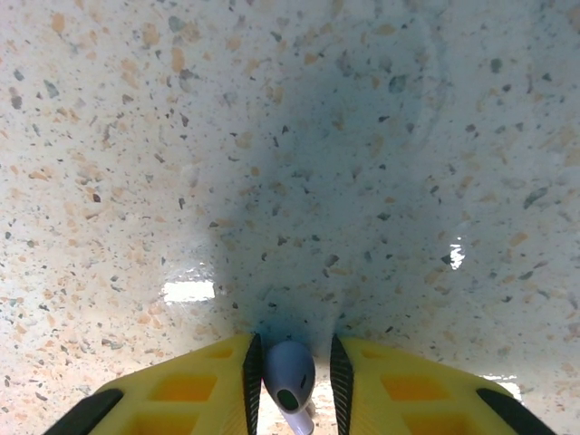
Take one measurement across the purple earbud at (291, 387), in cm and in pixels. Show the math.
True span ≈ 1.2 cm
Endpoints: (265, 387), (314, 387)
Span in pixels = 314 − 265 = 49 px
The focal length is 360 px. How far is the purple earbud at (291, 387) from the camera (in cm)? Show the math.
Distance = focal length × true span ÷ span in pixels = 360 × 1.2 ÷ 49 = 8.8 cm
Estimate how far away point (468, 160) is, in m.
0.071
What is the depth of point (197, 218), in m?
0.084
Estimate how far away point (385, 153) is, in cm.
7.3
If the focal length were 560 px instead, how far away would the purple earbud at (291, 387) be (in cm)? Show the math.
Distance = focal length × true span ÷ span in pixels = 560 × 1.2 ÷ 49 = 13.7 cm
